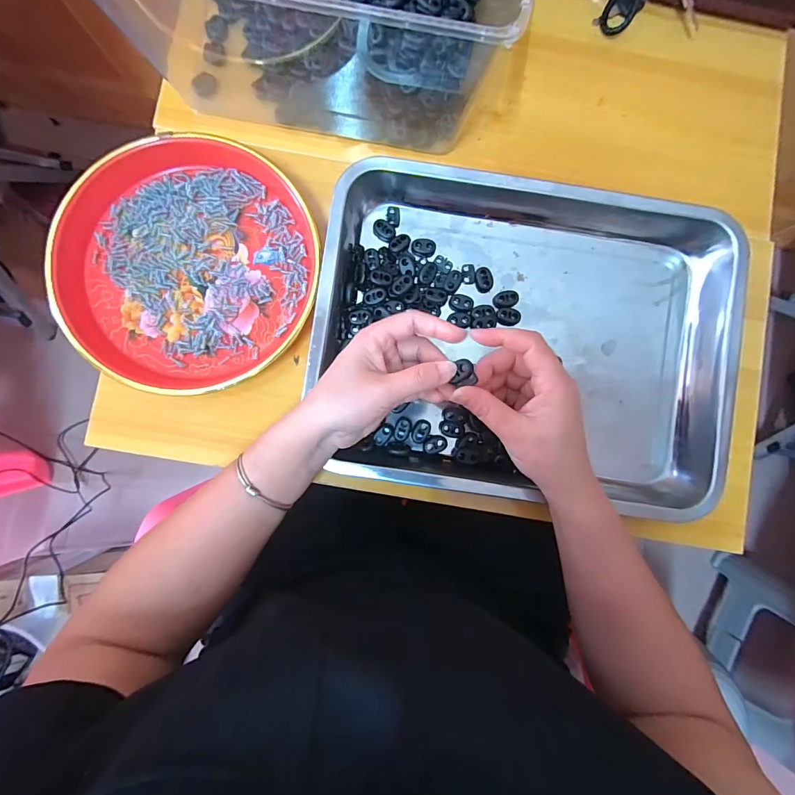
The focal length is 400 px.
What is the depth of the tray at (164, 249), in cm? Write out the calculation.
Edge pixels: (44, 263), (319, 263)
Real span ≈ 23.7 cm
Apparent span = 319 − 44 = 275 px
Depth = focal length × real span ÷ apparent span = 400 × 23.7 ÷ 275 = 34.5 cm
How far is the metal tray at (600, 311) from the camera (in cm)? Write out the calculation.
Edge pixels: (315, 308), (738, 369)
Real span ≈ 37.4 cm
Apparent span = √((738 − 315)² + (369 − 308)²) = 427 px
Depth = focal length × real span ÷ apparent span = 400 × 37.4 ÷ 427 = 35.0 cm
